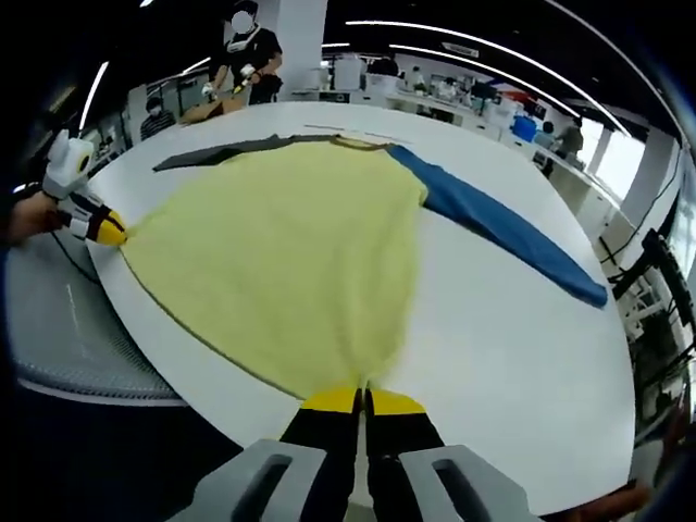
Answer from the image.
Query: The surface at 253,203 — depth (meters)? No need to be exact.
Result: approx. 0.23 m
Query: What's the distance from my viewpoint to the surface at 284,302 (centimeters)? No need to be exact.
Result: approx. 15 cm
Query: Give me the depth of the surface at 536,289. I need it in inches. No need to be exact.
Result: approx. 7 in
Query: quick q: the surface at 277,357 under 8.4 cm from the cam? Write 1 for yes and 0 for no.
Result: 0
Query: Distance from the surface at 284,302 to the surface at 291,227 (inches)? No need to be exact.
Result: approx. 3 in
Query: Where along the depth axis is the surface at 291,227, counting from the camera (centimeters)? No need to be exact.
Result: approx. 20 cm
